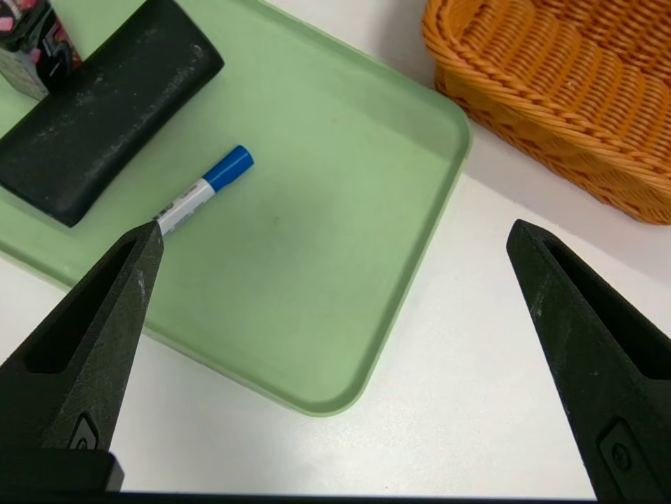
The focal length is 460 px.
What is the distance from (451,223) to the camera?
366 mm

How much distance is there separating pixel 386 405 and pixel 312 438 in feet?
0.19

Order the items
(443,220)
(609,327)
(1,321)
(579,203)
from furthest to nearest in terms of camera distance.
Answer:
(579,203) > (443,220) > (1,321) > (609,327)

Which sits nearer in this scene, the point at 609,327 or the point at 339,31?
the point at 609,327

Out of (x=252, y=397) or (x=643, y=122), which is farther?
(x=643, y=122)

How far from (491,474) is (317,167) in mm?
255

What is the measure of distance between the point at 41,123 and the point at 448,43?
0.872ft

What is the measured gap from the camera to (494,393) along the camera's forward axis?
34.2cm

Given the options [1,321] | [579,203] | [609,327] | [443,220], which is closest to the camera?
[609,327]

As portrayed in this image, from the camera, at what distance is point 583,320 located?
0.09m

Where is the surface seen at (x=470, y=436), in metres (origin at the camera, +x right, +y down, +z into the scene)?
(0.095, 0.132, 0.332)

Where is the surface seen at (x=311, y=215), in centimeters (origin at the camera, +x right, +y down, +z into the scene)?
(-1.9, -2.7, 34.1)

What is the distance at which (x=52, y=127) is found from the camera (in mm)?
275

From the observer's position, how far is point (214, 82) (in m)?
0.35

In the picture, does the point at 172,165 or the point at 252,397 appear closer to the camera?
the point at 252,397

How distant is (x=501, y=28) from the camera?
40.2 centimetres

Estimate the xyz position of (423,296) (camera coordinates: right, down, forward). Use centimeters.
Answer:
(6.5, 3.3, 34.8)

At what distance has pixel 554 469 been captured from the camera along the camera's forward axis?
0.34 m

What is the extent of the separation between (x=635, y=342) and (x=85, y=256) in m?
0.32

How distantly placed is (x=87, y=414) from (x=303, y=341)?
25.1cm

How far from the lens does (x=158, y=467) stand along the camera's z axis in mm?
285

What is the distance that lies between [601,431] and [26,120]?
33.5cm

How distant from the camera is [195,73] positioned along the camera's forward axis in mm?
315
